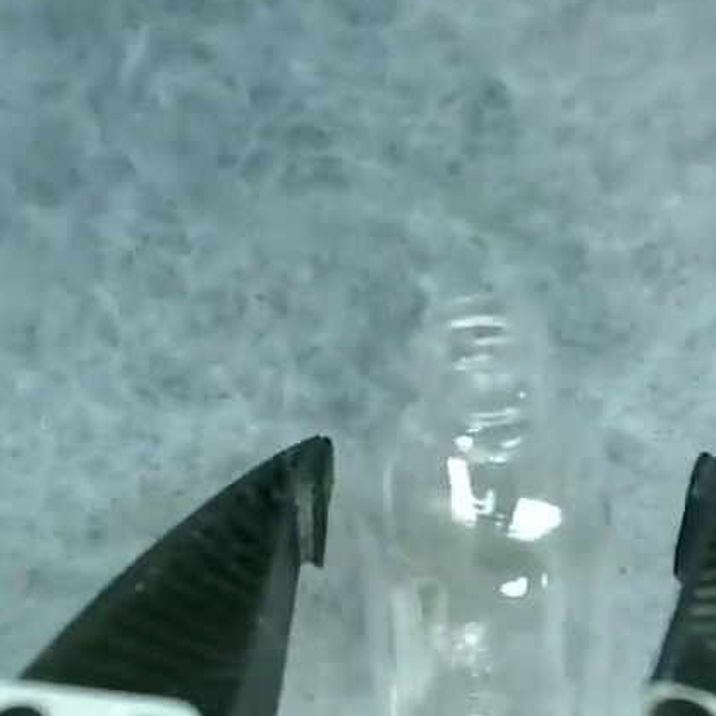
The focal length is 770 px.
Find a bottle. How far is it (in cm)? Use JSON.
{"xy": [488, 558], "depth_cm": 15.0}
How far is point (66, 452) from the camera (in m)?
0.14
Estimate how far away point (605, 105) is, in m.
0.12
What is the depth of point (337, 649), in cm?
16.0
